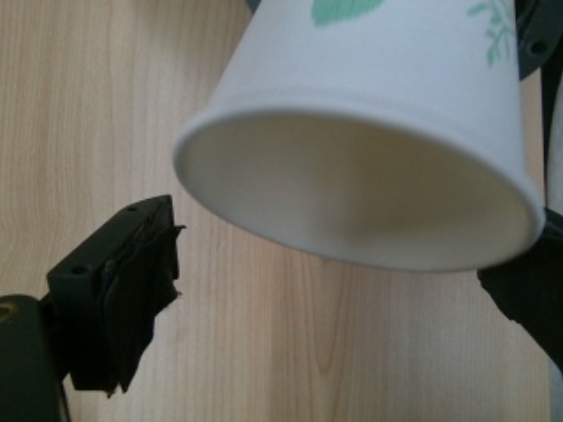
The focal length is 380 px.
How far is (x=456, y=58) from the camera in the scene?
2.60 inches

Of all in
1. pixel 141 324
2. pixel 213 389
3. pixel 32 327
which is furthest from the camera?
pixel 213 389

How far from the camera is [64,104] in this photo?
0.702ft

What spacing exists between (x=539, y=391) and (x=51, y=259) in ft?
0.89

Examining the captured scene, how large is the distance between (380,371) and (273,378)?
5.7cm

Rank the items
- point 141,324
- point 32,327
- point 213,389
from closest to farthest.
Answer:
1. point 32,327
2. point 141,324
3. point 213,389

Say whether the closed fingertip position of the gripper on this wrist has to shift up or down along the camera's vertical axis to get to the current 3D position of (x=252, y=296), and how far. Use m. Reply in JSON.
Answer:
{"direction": "down", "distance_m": 0.044}

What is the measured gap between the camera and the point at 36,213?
207 millimetres

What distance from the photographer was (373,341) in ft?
0.67

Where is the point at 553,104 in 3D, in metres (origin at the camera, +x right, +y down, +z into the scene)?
(0.168, -0.066, 0.230)

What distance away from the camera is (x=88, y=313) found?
6.8cm

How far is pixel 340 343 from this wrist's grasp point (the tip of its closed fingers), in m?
0.12

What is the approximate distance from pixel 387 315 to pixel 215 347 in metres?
0.09

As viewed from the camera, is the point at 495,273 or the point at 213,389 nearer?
the point at 495,273

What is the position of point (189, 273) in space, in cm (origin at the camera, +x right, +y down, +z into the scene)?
(-4.9, 3.3, 20.5)

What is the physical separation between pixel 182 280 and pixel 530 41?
17.9 cm

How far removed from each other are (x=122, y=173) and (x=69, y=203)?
0.03m

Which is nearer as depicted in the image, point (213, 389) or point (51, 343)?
point (51, 343)

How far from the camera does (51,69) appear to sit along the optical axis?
216 mm

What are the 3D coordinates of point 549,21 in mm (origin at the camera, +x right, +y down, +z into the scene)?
(62, -44, 86)

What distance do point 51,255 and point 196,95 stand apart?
0.12 m

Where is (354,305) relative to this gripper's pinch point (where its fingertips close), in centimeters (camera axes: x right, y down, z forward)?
(2.7, 4.9, 9.4)

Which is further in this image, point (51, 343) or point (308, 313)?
point (308, 313)

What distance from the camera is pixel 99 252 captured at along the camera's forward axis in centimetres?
7.3

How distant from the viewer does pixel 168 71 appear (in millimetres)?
217

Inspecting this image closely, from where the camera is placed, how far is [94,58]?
0.712ft

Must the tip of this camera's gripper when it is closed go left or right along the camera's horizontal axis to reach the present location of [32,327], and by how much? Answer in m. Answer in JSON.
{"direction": "left", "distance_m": 0.052}
